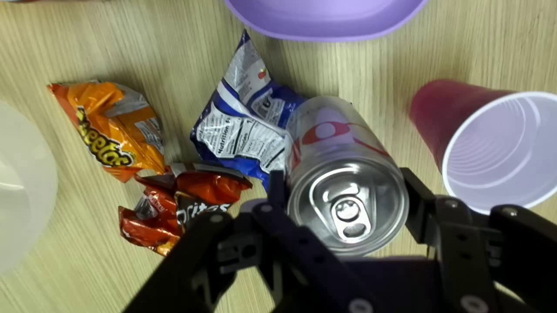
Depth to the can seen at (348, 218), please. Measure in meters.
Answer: 0.149
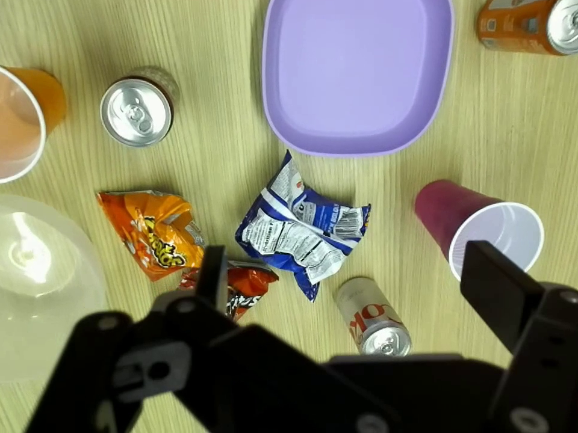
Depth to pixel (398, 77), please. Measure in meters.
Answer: 0.465
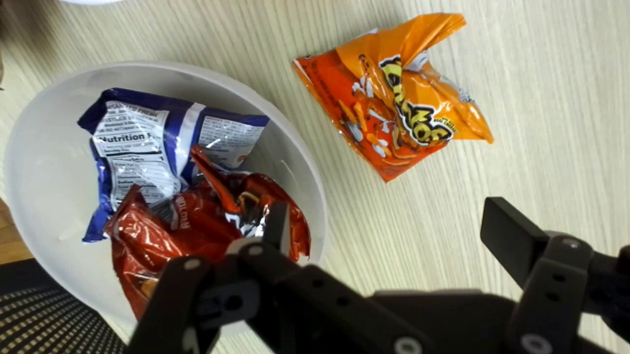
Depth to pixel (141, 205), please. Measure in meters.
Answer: 0.212
